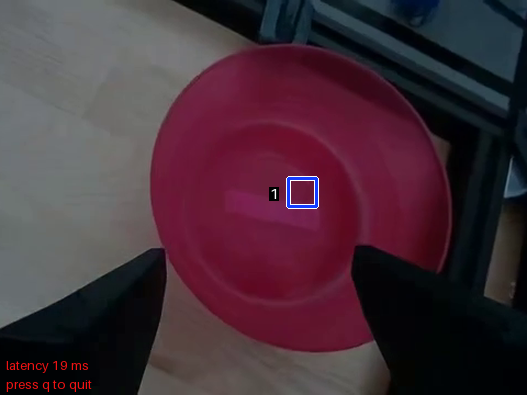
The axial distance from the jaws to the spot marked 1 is 0.068 meters.
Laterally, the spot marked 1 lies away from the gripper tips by 0.027 meters right.
